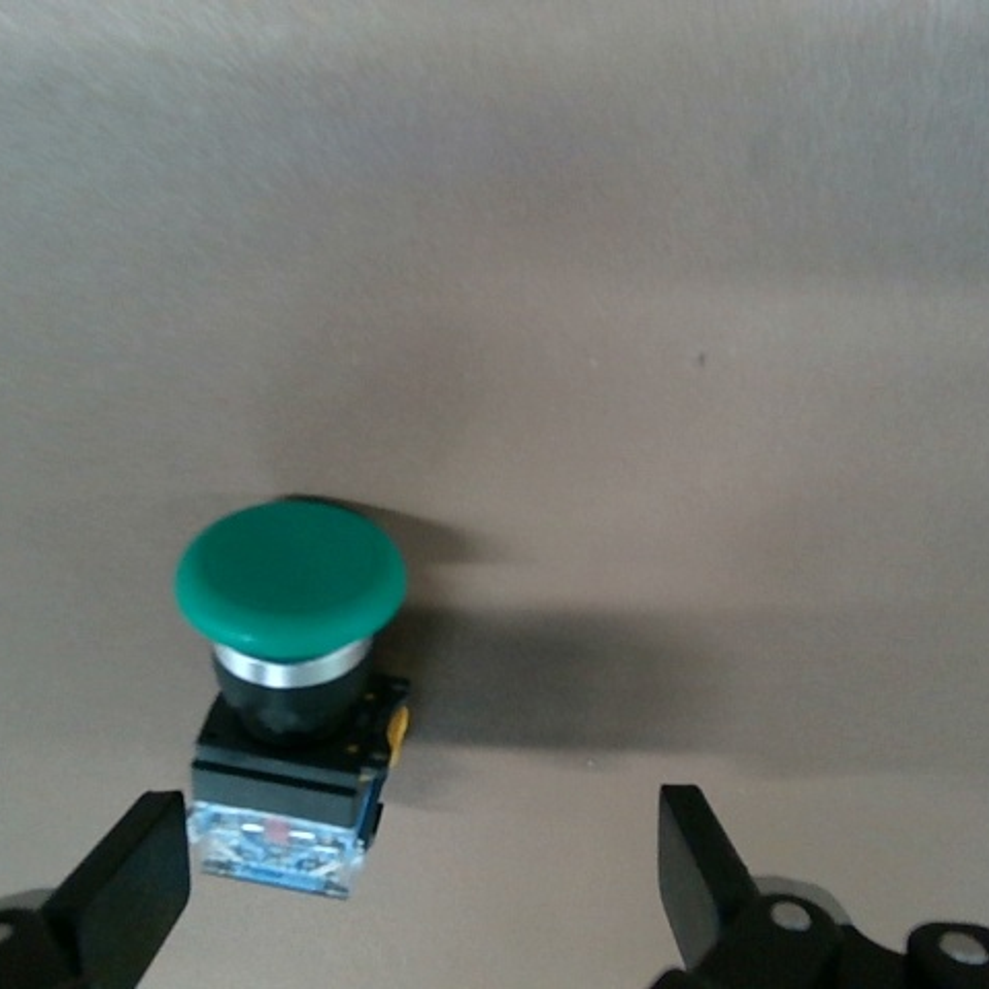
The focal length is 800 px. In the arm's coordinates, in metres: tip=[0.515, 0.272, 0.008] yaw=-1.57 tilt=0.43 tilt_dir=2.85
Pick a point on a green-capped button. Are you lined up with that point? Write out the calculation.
Green-capped button: at (287, 582)
Where the gripper would land: (441, 747)
Offset right in the image ≈ -0.021 m
Offset up in the image ≈ 0.057 m
Image right, in the arm's axes = (cos(yaw), sin(yaw)) = (cos(-1.57), sin(-1.57)) = (0.001, -1.000)
Image up, in the arm's axes = (-sin(yaw), cos(yaw)) = (1.000, 0.001)
Move = offset right × image right + offset up × image up = -0.021 × (0.001, -1.000) + 0.057 × (1.000, 0.001) = (0.057, 0.021) m
Target = tip + move = (0.515, 0.272) + (0.057, 0.021) = (0.572, 0.293) m
Distance to move = √(0.057² + 0.021²) = 0.061 m
Lined up (within 0.02 m)? 0.061 ≥ 0.02, so no
